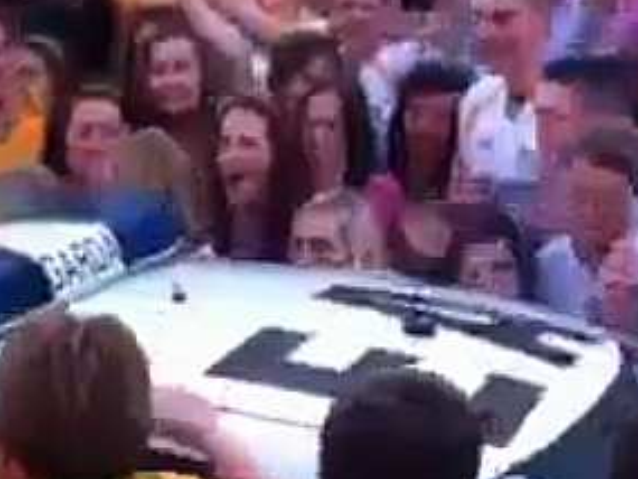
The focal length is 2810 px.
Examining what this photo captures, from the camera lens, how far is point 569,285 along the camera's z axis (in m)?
6.09

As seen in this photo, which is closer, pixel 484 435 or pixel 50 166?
pixel 484 435

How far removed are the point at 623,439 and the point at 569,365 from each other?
1.46 m

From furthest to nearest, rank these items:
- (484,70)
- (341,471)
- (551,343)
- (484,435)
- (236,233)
(484,70) → (236,233) → (551,343) → (484,435) → (341,471)

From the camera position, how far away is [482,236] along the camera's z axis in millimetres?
6082

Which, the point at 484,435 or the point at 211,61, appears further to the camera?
the point at 211,61

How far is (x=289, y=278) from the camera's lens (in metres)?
5.06

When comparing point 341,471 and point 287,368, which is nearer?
point 341,471

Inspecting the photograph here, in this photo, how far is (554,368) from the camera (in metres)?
4.68

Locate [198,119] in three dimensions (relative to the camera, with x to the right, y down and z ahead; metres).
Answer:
(-0.30, -0.30, 6.97)

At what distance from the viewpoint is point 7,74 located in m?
7.51

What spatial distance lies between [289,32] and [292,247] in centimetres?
197

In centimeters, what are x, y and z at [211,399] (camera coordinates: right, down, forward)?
(-16, 24, 420)

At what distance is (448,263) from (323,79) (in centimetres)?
107

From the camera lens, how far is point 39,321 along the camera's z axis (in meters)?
3.67

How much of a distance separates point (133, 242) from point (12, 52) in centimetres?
272

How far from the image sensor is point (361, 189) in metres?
6.72

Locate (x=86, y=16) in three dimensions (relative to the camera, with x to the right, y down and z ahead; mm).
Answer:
(-766, -733, 9226)

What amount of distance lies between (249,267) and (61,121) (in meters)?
1.84

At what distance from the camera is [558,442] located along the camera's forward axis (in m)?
4.36

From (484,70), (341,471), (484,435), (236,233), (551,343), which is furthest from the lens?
(484,70)

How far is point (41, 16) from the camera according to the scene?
8.99 meters

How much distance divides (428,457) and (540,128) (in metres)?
3.69
